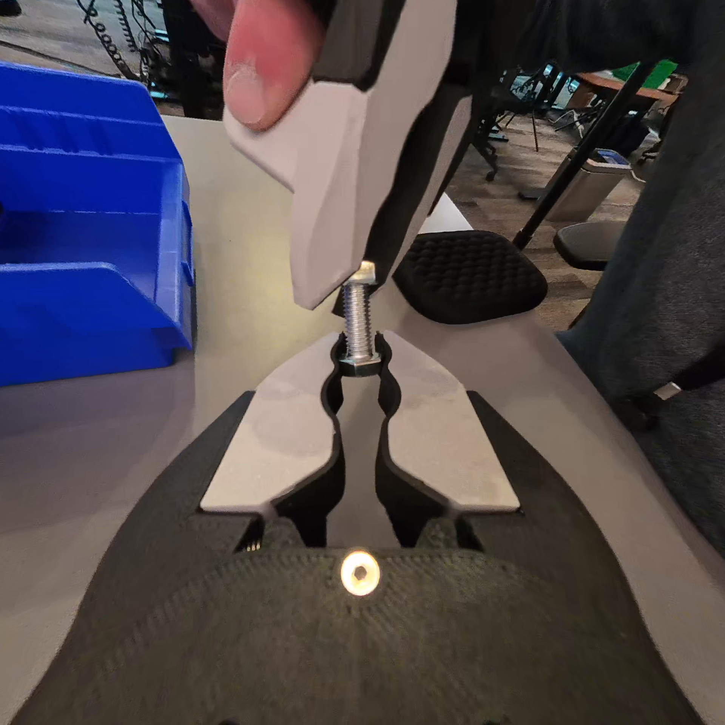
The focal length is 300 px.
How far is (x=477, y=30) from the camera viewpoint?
0.311 feet

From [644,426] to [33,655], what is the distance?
1.342ft

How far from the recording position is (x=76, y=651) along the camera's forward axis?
0.145ft

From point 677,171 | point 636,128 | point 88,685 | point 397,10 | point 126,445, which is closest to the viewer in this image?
point 88,685

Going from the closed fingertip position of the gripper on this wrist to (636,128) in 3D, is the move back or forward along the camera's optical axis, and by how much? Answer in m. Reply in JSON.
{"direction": "forward", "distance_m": 2.772}

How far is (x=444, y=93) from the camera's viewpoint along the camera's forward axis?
0.098 metres

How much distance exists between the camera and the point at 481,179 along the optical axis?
7.626 feet

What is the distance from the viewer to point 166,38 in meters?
2.188

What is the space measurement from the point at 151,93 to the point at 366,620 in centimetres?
286.0

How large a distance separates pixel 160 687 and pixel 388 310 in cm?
28.1

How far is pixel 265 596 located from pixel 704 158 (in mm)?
341

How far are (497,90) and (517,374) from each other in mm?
2531

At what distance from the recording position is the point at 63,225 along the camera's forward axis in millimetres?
271

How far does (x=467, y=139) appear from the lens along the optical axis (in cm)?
12.6

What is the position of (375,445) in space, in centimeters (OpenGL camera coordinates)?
(1.0, -6.0, -22.0)

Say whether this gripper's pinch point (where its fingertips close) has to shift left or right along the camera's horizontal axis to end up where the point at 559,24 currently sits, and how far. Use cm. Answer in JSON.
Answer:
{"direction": "right", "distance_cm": 16.0}

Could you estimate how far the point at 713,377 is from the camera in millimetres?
210

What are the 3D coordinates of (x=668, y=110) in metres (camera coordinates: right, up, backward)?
(3.072, 2.530, -3.053)

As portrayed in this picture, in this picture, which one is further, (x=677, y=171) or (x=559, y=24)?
(x=559, y=24)

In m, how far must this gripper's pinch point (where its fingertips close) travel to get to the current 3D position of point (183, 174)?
0.258

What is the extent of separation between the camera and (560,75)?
3.320 meters

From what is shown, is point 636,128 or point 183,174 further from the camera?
point 636,128

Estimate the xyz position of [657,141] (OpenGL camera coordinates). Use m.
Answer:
(3.446, 2.578, -3.552)

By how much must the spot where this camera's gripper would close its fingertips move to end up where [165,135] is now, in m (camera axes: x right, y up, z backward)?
(-0.169, 0.184, -0.119)

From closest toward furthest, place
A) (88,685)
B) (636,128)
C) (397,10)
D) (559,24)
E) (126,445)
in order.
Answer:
(88,685) < (397,10) < (126,445) < (559,24) < (636,128)

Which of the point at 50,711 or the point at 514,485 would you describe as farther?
the point at 514,485

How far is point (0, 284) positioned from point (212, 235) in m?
0.204
